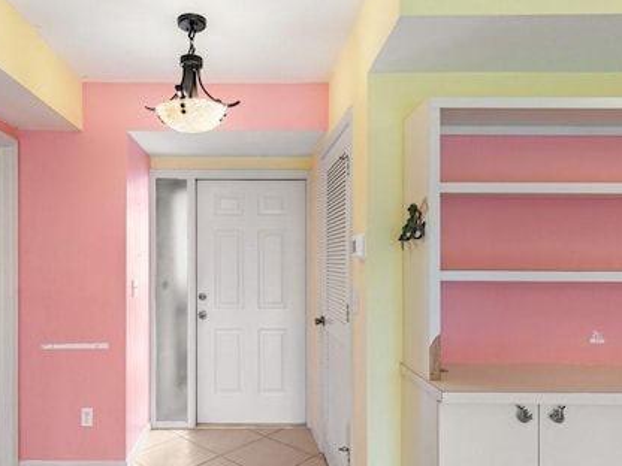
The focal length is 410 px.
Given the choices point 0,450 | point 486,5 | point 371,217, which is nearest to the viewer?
point 486,5

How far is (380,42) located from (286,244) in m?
1.90

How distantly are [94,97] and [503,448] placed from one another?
272 cm

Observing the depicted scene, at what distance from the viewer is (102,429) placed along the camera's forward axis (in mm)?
2350

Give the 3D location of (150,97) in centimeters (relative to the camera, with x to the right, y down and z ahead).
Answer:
(-102, -84, 251)

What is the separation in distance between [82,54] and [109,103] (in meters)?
0.38

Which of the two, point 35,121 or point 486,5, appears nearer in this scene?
point 486,5

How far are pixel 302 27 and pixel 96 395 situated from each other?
2.39 m

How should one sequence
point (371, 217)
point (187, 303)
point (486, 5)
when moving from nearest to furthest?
point (486, 5), point (371, 217), point (187, 303)

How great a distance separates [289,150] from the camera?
309 cm

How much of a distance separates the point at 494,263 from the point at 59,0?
2.19m

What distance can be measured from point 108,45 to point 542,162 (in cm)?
213

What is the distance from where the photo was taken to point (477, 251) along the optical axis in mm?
1941

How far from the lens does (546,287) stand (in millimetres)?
1961

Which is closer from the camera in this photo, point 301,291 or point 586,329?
point 586,329

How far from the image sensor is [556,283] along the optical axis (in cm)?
197

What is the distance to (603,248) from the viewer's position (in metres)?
2.01

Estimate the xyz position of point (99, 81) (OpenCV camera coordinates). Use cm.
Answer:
(-132, -94, 244)

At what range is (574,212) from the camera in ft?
6.58

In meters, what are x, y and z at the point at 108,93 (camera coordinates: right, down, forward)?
(-1.27, -0.87, 2.46)

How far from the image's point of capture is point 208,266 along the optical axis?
3212 mm

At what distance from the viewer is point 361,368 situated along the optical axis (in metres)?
1.89

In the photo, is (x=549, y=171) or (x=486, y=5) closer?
(x=486, y=5)
